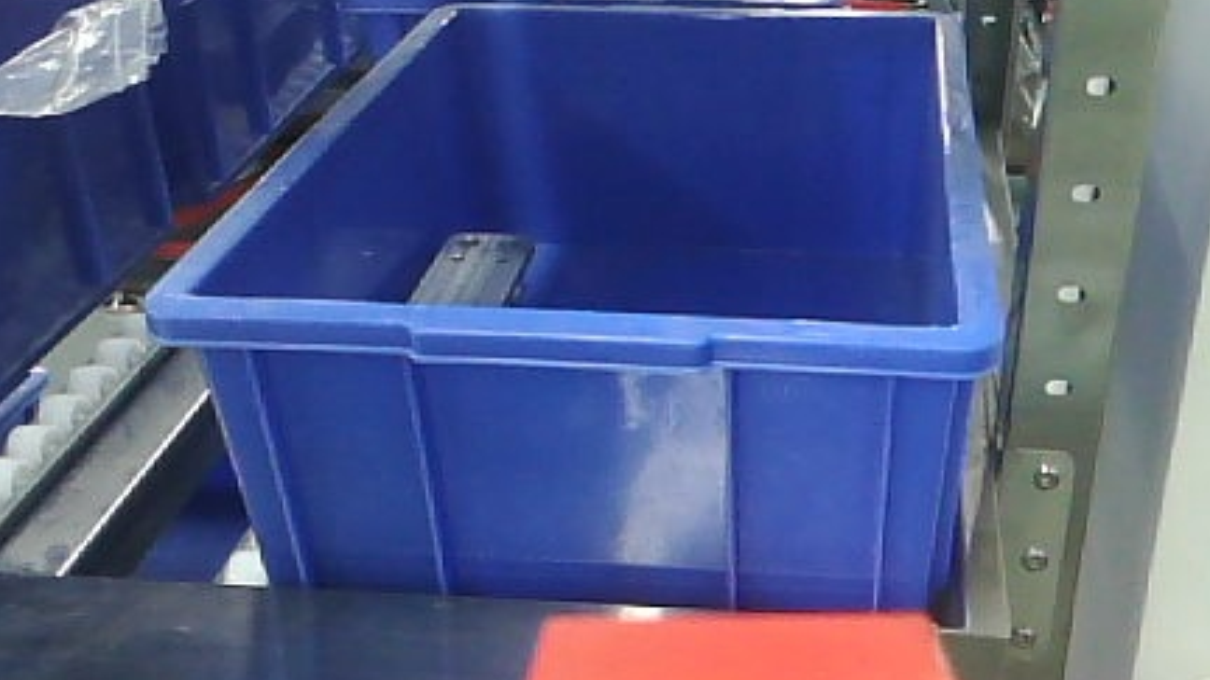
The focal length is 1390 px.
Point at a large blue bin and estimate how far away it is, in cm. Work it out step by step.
Location: (712, 412)
Opposite edges: (152, 297), (998, 313)
Apparent size = √((998 - 152)² + (313 - 297)²) = 846 px
Physical size ≈ 34.5 cm
Distance from the camera = focal length × physical size / apparent size = 1390 × 34.5 / 846 = 56.7 cm
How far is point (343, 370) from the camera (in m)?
0.580
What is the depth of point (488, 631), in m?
0.609
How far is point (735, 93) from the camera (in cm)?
94.9
